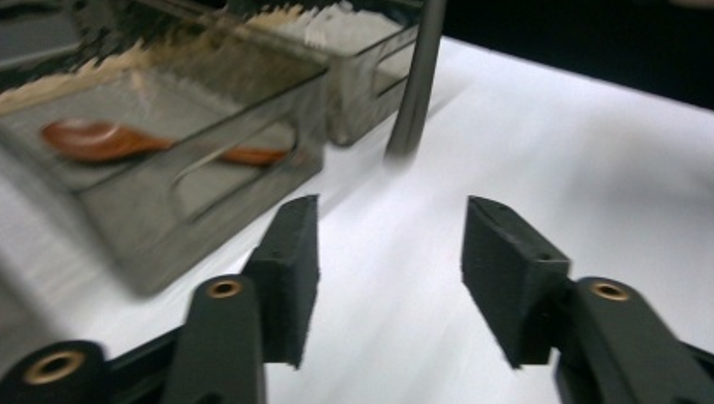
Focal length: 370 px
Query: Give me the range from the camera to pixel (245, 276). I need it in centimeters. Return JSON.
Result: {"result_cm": 7}
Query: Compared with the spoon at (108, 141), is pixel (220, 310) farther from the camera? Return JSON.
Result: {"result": false}
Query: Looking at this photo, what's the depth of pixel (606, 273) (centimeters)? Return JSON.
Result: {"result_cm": 22}
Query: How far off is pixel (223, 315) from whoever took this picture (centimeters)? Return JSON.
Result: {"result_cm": 6}
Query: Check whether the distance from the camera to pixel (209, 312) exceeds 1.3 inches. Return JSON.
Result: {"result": true}
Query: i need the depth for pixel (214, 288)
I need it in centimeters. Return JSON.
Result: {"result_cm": 7}
